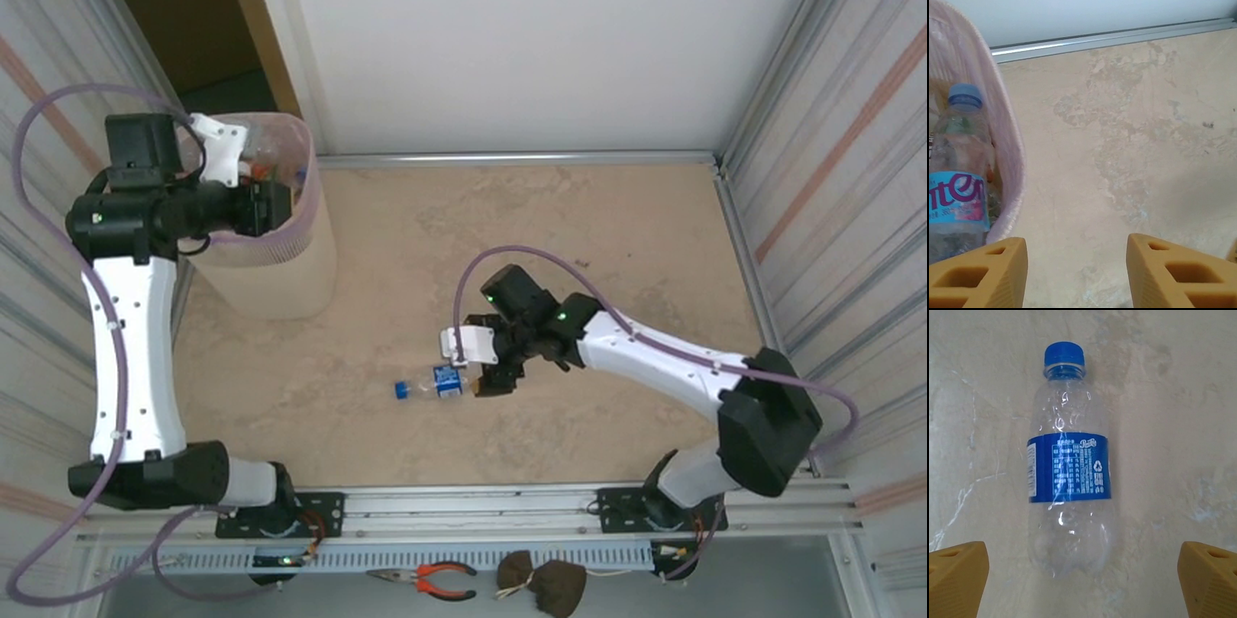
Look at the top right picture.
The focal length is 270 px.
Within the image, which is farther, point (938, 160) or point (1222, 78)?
point (1222, 78)

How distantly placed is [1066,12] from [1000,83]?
1.738 ft

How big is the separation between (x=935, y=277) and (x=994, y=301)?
17mm

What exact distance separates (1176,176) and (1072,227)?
0.790 feet

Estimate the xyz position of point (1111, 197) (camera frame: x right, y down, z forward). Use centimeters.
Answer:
(5.4, 8.1, 50.7)

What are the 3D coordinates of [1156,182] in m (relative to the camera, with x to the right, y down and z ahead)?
(0.146, 0.056, 0.542)

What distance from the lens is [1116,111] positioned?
59.0cm

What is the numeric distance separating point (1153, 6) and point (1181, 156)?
437 mm

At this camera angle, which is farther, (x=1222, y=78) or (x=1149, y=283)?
(x=1222, y=78)

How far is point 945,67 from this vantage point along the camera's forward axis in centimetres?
29.4

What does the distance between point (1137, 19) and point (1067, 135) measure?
44.5cm

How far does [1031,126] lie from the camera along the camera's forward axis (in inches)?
20.80

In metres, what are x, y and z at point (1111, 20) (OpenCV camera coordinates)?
(0.076, -0.362, 0.719)

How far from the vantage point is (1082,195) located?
49.5 centimetres

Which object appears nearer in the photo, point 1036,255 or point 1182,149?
point 1036,255

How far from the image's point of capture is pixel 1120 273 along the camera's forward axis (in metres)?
0.456

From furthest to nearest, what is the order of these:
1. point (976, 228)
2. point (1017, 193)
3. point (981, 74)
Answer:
1. point (981, 74)
2. point (976, 228)
3. point (1017, 193)

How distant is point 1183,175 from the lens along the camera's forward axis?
562 mm

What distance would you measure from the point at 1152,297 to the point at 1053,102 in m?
0.522

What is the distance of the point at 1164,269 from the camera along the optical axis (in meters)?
0.068

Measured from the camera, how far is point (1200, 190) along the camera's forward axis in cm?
55.7

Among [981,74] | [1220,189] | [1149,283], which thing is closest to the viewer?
[1149,283]

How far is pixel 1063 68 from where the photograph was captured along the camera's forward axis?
1.984 feet
